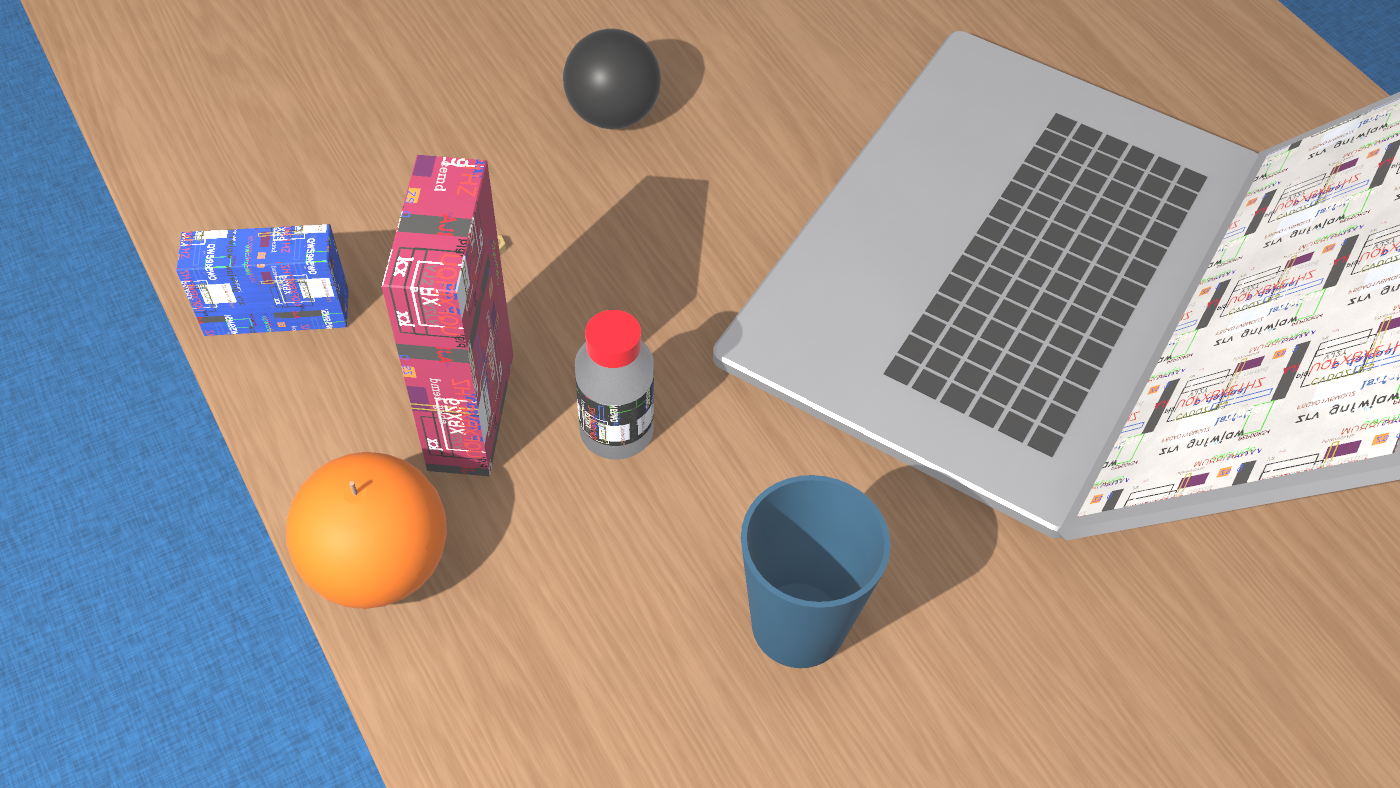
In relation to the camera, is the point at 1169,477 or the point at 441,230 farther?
the point at 1169,477

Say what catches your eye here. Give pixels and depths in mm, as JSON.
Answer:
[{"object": "bottle", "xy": [615, 386], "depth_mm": 781}]

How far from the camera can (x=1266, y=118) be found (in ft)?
3.331

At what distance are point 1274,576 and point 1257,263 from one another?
191 mm

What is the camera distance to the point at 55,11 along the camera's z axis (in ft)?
3.416

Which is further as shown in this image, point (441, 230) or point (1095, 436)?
point (1095, 436)

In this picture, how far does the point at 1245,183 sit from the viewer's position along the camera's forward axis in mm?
960

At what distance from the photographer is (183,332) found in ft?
2.893

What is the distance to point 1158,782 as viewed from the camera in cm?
73.8

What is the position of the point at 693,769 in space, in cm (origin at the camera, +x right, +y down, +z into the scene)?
(-0.3, 19.3, 73.5)

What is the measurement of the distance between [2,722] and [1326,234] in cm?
151.6

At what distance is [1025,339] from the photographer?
0.881 meters

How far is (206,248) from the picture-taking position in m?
0.837

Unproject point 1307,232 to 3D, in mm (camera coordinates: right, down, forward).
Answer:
(360, -96, 846)

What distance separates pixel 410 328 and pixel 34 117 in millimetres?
1777

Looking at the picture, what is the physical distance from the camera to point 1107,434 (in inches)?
33.26

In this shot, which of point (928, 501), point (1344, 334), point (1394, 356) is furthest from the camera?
point (928, 501)

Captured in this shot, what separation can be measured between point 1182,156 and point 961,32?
0.183 meters
